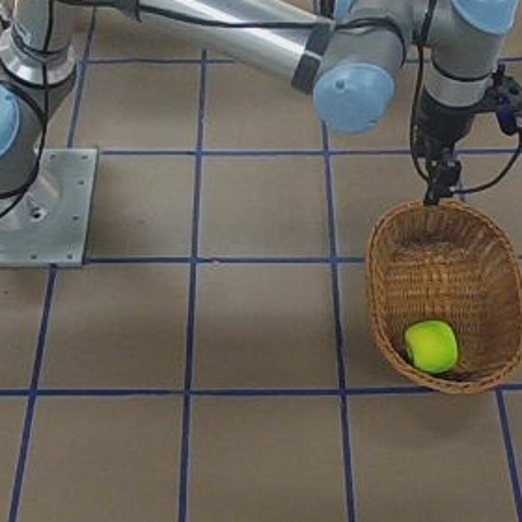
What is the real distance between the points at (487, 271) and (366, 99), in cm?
54.1
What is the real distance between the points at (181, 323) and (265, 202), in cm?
28.4
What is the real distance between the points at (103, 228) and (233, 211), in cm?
23.3
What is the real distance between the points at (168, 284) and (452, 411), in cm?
50.0
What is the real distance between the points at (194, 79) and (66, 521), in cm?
88.0
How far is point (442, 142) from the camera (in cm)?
88.9
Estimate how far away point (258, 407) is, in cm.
105.1
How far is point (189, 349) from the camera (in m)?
1.100
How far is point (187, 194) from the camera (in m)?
1.257
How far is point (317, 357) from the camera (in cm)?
109.3
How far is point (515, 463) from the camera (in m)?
1.005
